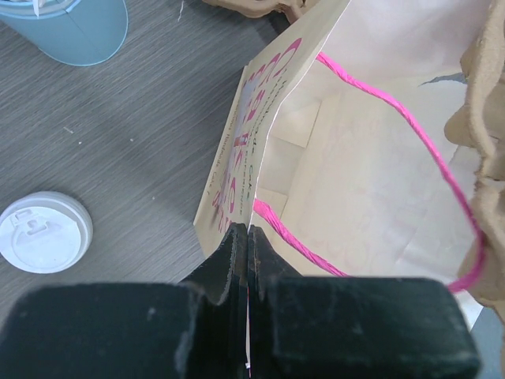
**Question:** Say whether the arm needs to shift left or right to align with the bag near (311, 146). Answer in a sentence.
**Answer:** Relative to the end effector, the bag near (311, 146) falls on the right.

**Question:** Advance the TCP 17 centimeters along its approach direction: would it remain short of the white sip lid? True or false?
**Answer:** false

**Question:** Side offset from my fingertips to the white sip lid? Answer in a sentence.
**Answer:** Centering the tool tip on the white sip lid calls for a sideways translation of 21.4 centimeters to the left.

**Question:** Suppose you drive the end effector forward by 20 centimeters. Would you still come up short of the bag near (311, 146)? True or false?
**Answer:** false

